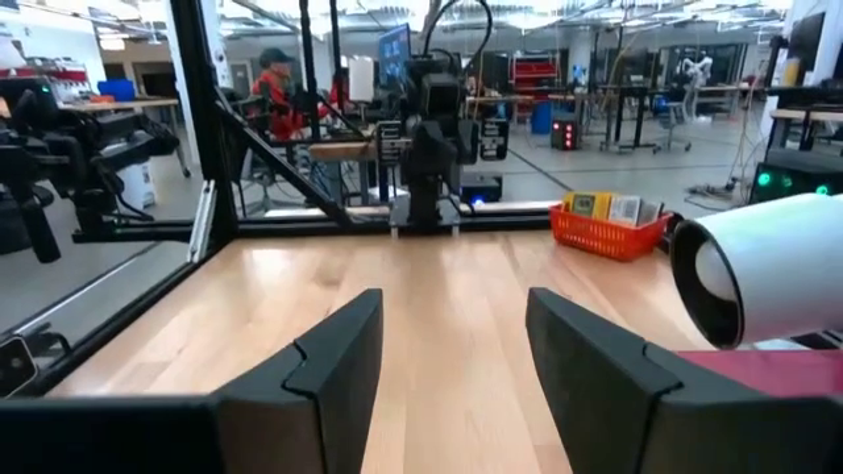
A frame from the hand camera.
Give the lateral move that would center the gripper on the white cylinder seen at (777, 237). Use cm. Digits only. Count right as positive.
+24.5
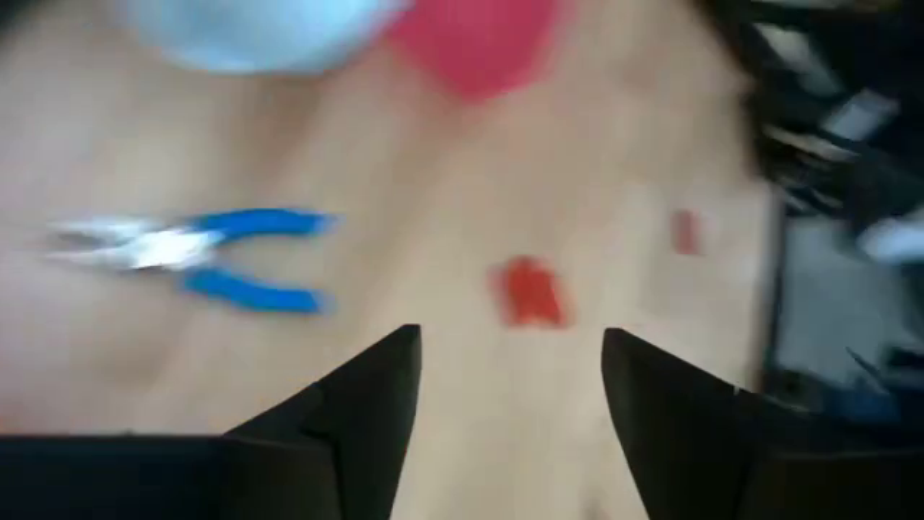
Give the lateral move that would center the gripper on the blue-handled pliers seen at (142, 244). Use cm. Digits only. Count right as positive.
-18.2
